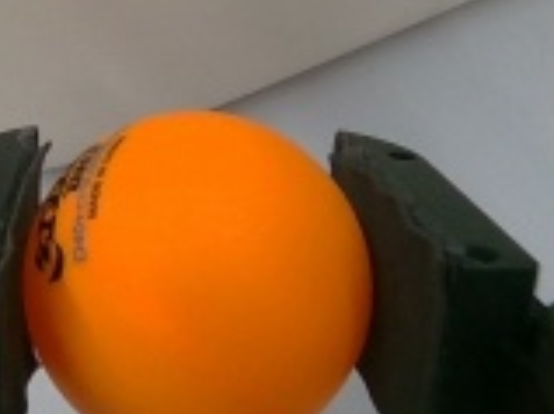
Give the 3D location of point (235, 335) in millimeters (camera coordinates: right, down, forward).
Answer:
(-4, 11, 65)

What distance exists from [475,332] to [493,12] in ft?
0.577

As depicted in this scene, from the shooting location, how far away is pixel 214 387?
0.218 feet

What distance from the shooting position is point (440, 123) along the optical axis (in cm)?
21.2

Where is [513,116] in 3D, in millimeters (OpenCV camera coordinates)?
(60, -24, 215)

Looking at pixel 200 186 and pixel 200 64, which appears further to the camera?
pixel 200 64

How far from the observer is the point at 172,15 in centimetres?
15.7

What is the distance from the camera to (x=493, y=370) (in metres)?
0.078

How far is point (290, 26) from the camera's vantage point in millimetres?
183

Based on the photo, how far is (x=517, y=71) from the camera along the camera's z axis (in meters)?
0.222

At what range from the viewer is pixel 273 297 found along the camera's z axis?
0.216 ft

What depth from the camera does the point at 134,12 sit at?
150mm

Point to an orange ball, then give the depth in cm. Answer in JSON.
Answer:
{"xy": [193, 290], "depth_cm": 6.3}

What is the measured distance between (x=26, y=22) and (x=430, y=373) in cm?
10.1

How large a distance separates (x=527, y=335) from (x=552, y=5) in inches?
7.12
